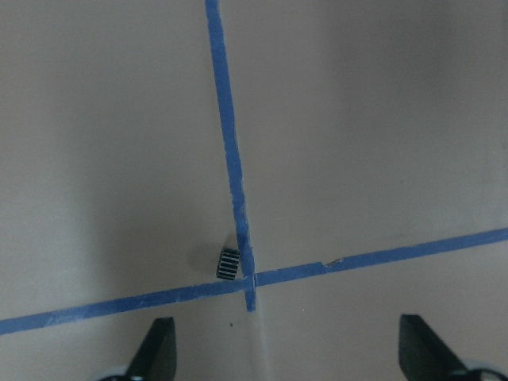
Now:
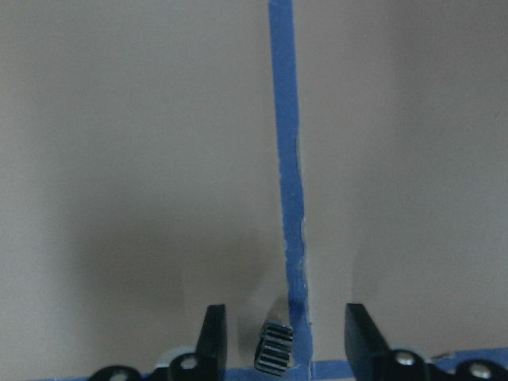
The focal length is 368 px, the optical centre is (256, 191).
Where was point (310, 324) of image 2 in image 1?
[251, 247]
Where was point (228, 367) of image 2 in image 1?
[201, 283]
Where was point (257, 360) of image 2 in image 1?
[218, 271]
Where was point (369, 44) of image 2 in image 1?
[273, 71]
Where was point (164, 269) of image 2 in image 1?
[153, 219]
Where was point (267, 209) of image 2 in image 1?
[218, 175]
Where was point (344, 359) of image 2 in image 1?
[275, 270]
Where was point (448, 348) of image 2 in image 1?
[339, 256]
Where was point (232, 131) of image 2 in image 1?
[193, 126]
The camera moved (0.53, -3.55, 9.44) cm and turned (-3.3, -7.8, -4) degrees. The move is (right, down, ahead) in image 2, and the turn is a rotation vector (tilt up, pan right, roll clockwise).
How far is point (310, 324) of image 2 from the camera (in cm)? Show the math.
Same point in image 1: (251, 247)
Lens distortion: small
Without the rotation = (251, 247) rotated by (3.3, 7.8, 4) degrees = (298, 227)
Disparity in y = 227 - 324 = -97 px
Pixels from centre = 227 - 191 = 36 px
Depth = (focal length · move down - pixels from centre · move ahead) / disparity = (368 · (-3.55) - 36 · 9.44) / (-97) = (-1306.4 - 339.84) / (-97) = -1646.24 / (-97) = 17.0 cm
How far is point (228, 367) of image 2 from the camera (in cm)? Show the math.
Same point in image 1: (201, 283)
Lens distortion: small
Without the rotation = (201, 283) rotated by (3.3, 7.8, 4) degrees = (246, 258)
Disparity in y = 258 - 367 = -109 px
Pixels from centre = 258 - 191 = 67 px
Depth = (focal length · move down - pixels from centre · move ahead) / disparity = (368 · (-3.55) - 67 · 9.44) / (-109) = (-1306.4 - 632.48) / (-109) = -1938.88 / (-109) = 17.8 cm
